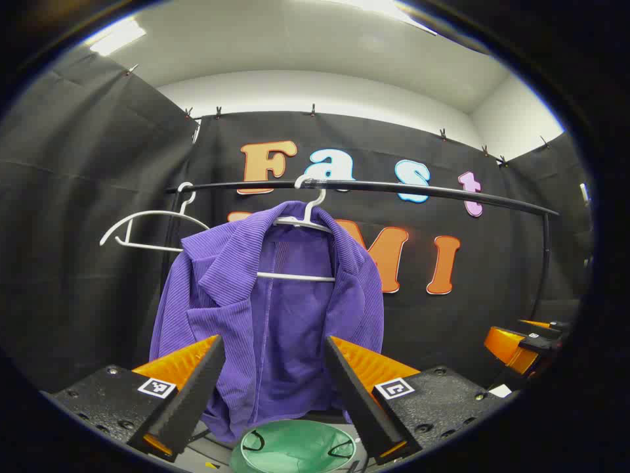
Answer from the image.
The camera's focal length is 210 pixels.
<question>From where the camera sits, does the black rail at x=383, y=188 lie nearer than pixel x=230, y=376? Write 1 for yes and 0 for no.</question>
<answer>0</answer>
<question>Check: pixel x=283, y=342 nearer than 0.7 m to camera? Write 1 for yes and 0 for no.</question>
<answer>1</answer>
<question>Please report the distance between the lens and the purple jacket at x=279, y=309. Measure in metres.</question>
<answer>roughly 0.349 m</answer>
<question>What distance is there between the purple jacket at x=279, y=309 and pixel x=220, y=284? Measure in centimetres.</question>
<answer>roughly 14.6 cm</answer>
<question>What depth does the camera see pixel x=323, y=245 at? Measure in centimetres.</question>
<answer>roughly 36.5 cm</answer>
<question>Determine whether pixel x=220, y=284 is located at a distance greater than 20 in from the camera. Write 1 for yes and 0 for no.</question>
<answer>0</answer>
